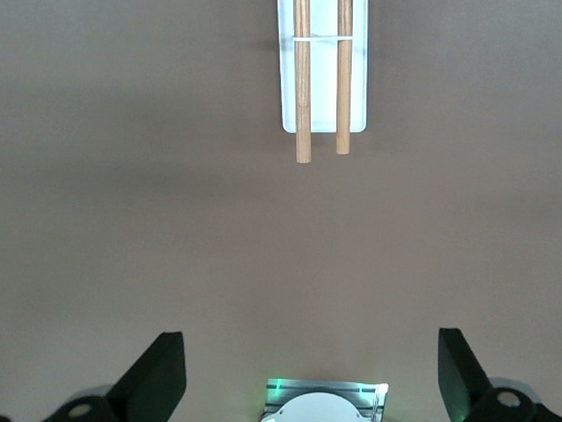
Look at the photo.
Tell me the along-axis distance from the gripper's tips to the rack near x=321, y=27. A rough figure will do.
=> 31 cm.
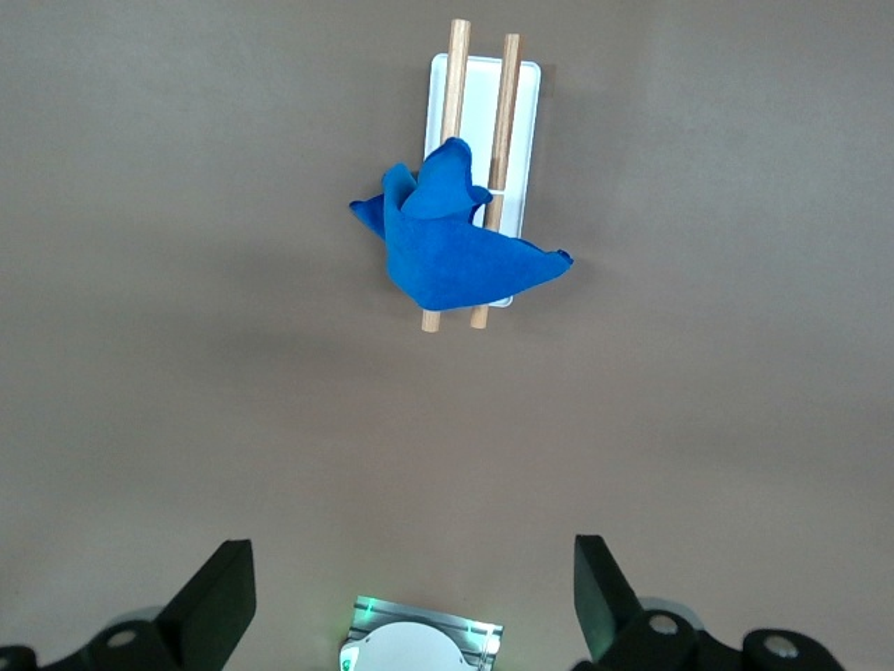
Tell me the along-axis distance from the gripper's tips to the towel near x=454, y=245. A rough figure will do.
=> 28 cm.
